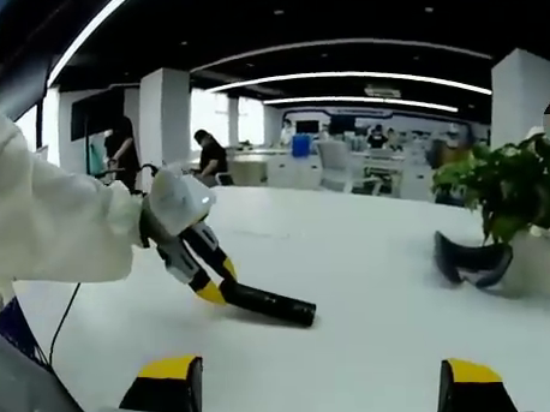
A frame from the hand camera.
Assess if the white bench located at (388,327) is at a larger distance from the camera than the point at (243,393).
Yes
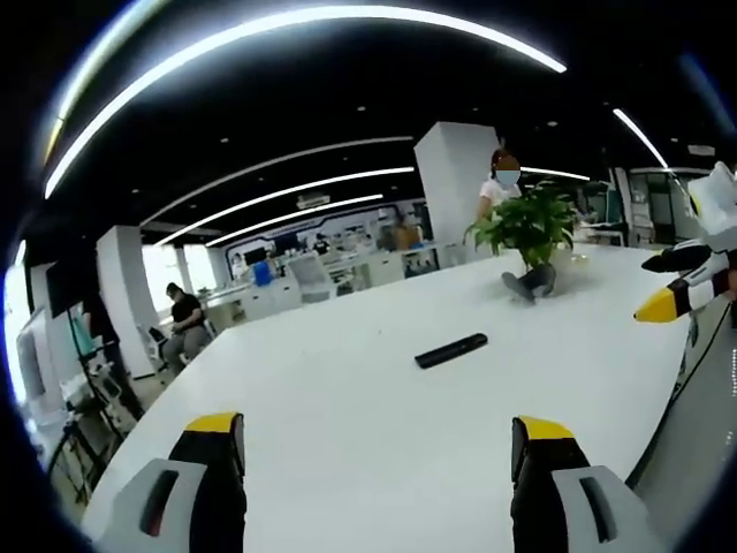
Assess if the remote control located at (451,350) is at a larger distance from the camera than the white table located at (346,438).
Yes
